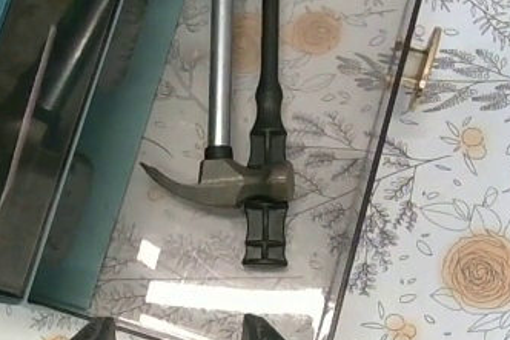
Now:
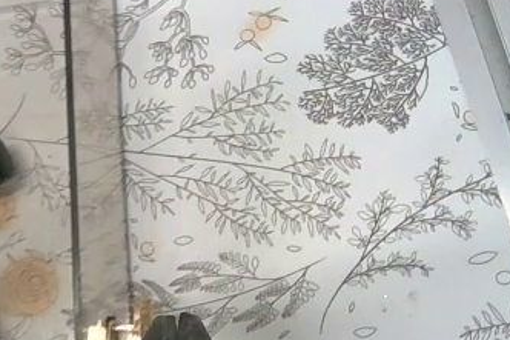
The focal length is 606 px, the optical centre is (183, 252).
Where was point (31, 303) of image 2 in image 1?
[313, 45]
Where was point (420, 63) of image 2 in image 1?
out of view
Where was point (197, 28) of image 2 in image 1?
out of view
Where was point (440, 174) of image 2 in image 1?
out of view
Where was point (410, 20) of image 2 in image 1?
out of view
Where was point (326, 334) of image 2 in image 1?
out of view
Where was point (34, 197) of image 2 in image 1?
out of view
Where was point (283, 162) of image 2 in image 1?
out of view
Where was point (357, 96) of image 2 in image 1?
out of view
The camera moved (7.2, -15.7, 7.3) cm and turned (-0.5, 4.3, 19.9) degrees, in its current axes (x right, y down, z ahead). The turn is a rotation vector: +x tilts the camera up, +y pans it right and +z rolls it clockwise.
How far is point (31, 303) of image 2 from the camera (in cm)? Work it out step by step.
Same point in image 1: (313, 45)
Lens distortion: small
With the camera's turn undone = (313, 45) rotated by (0.5, -4.3, -19.9) degrees = (189, 17)
Shift in y = 17 − 303 = -286 px
Pixels from centre = 17 − 252 = -235 px
Depth = (focal length × move down − pixels from centre × move ahead) / shift = (606 × (-15.7) − (-235) × 7.3) / (-286) = (-9514.2 − (-1715.5)) / (-286) = -7798.7 / (-286) = 27.3 cm
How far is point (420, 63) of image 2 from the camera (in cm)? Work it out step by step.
Same point in image 1: out of view, so can't triangulate
Depth by eye ≈ 25.4 cm
